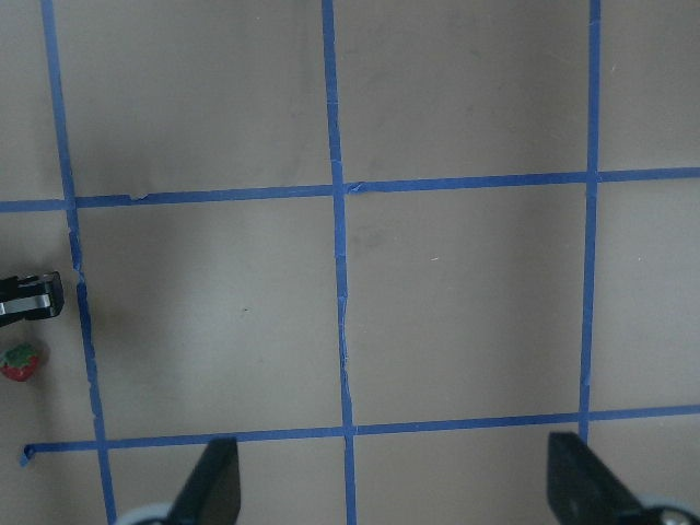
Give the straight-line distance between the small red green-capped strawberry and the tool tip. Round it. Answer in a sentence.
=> Measured at the fingertips, my distance to the small red green-capped strawberry is 17 inches.
